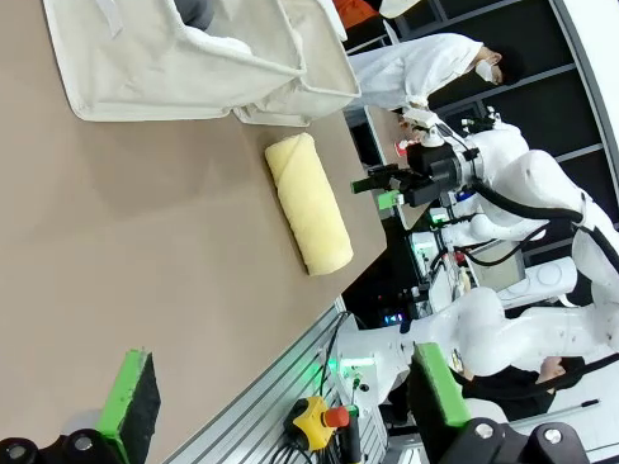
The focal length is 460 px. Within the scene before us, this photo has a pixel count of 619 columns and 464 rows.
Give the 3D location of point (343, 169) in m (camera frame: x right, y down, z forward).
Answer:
(0.076, -0.141, 1.026)

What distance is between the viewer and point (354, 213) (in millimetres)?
1011

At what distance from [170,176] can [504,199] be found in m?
0.525

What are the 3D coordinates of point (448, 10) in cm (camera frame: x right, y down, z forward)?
(123.8, -191.9, 358.0)

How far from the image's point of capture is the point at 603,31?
9.834 ft

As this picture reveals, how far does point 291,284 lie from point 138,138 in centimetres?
30.8

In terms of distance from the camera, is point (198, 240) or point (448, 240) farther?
point (448, 240)

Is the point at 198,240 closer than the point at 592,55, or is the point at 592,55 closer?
the point at 198,240

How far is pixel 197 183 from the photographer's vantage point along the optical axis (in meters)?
0.518

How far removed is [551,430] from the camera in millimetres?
95

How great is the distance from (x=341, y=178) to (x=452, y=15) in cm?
334.0

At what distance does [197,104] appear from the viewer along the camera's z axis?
494mm

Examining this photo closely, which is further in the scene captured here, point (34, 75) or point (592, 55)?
point (592, 55)

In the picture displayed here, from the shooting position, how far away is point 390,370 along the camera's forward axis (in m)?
1.018

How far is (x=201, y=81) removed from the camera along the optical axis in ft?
1.381

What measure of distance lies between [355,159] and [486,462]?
3.578 ft

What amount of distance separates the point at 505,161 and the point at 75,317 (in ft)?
2.307

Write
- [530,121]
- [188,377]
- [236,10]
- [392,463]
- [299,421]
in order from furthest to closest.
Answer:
1. [530,121]
2. [392,463]
3. [299,421]
4. [236,10]
5. [188,377]

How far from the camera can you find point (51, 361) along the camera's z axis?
29.0 centimetres

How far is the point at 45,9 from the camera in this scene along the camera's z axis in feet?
1.172

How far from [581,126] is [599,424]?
7.725 feet

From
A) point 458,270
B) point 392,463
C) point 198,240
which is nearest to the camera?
point 198,240

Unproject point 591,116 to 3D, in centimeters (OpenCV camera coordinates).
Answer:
(239.2, -96.5, 329.1)
